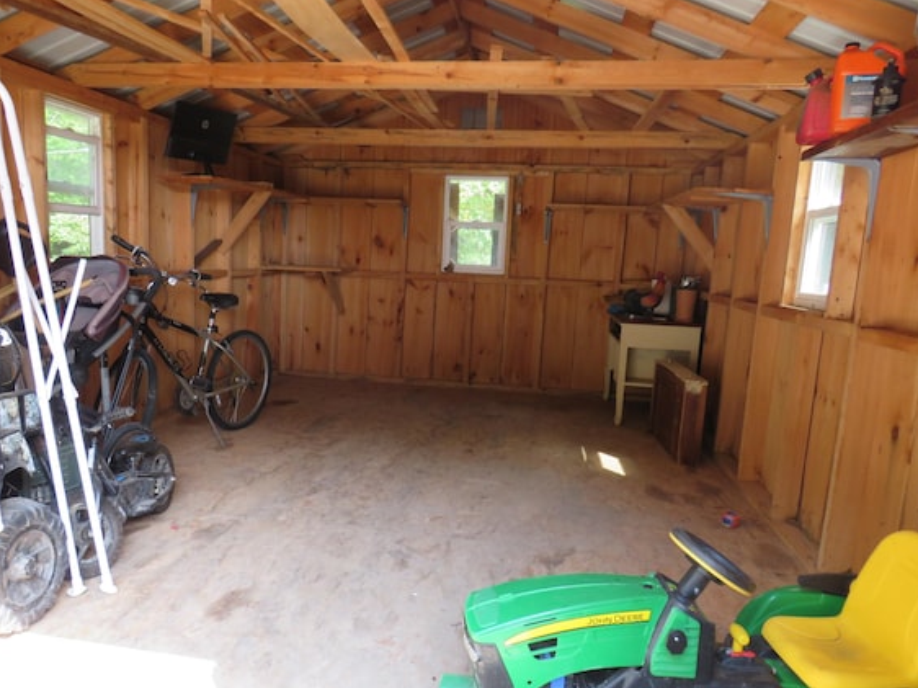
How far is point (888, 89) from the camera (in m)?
2.476
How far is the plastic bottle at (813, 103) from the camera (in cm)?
273.8
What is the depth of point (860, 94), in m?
2.523
